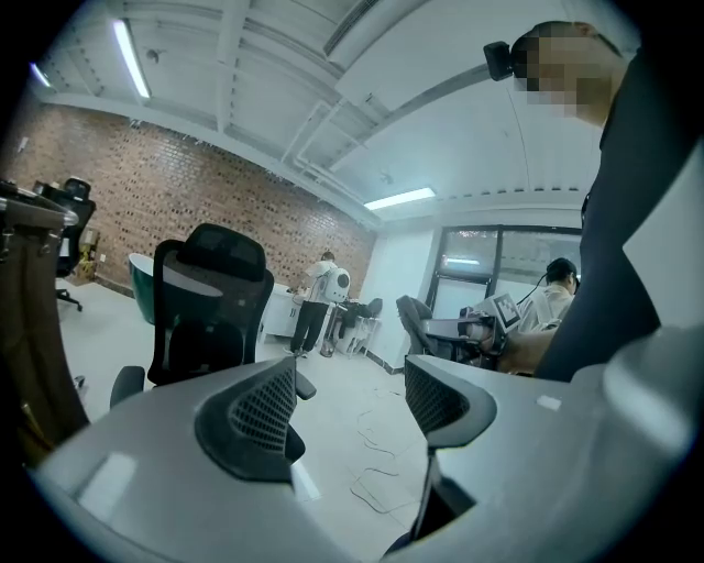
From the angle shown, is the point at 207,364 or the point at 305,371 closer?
the point at 207,364

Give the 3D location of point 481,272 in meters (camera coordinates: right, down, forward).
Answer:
(1.943, -0.099, 2.137)

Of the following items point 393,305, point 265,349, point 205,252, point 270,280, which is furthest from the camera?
point 393,305

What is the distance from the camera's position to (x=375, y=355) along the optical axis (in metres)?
2.796

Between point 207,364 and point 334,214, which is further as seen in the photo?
point 334,214

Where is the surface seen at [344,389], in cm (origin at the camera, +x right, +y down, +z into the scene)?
(-9.2, 129.3, 170.7)

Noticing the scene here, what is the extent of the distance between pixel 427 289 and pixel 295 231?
2.422 meters

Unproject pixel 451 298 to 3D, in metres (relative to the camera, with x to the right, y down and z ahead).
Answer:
(1.597, 0.323, 2.437)

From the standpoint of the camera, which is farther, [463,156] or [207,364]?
[463,156]

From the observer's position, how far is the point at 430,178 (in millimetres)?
2066

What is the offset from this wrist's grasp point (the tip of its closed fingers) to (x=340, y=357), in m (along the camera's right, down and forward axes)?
(-0.209, 1.247, 2.437)

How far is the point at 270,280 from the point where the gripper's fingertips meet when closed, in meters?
0.784

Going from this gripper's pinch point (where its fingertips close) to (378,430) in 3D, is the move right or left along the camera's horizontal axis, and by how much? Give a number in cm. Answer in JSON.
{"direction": "right", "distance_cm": 22.6}

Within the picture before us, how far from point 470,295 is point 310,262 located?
2.679m

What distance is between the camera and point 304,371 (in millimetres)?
1839

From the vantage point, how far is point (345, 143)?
73.85 inches

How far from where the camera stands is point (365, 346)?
295.2cm

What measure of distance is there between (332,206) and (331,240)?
0.657 m

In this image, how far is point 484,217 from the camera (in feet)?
6.796

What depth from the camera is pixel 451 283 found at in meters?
2.504

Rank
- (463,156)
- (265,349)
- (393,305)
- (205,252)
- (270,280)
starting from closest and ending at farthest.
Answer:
(205,252)
(270,280)
(463,156)
(265,349)
(393,305)

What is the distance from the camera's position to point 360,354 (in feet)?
9.544

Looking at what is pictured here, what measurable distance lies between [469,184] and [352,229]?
7.236ft

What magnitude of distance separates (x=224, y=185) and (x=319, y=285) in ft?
6.778

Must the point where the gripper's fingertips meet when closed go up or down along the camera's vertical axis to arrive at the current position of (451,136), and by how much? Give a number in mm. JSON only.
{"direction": "up", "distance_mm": 1572}

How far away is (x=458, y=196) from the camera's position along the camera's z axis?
2.207 m

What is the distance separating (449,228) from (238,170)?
362.5 centimetres
